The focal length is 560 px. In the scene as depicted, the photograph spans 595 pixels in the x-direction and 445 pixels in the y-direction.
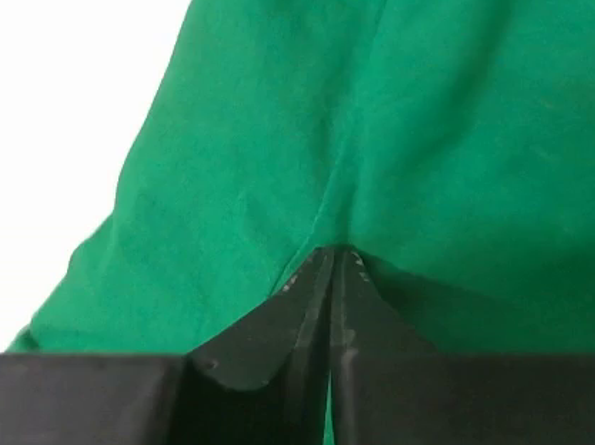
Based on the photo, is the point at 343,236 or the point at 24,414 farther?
the point at 343,236

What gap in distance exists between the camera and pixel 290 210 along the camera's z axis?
0.496 feet

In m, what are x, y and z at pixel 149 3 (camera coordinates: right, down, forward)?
(-0.048, -0.072, 0.186)

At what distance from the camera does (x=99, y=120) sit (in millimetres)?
221

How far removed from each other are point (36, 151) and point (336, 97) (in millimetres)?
175

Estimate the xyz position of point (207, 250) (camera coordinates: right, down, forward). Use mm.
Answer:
(-27, 8, 176)

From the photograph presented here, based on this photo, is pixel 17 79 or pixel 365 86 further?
pixel 17 79

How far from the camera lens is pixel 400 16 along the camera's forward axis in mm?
118

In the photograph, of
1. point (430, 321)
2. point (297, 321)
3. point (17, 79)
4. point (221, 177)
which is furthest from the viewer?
point (17, 79)

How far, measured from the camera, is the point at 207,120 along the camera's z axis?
0.525 ft

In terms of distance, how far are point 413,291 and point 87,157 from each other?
155 mm

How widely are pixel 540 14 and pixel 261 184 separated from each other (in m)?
0.083

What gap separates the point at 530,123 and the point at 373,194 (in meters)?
0.040

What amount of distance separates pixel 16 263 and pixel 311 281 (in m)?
0.231

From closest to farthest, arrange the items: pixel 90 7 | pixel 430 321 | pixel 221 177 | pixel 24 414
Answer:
pixel 24 414, pixel 430 321, pixel 221 177, pixel 90 7

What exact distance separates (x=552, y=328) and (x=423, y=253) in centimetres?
3.3

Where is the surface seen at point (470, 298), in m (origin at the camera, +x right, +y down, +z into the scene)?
(0.040, 0.018, 0.126)

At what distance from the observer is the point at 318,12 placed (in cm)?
13.2

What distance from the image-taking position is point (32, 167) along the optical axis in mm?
265

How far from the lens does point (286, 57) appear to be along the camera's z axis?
0.456 ft

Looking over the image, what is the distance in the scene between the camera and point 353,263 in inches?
5.10

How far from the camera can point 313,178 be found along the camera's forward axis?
0.471 feet
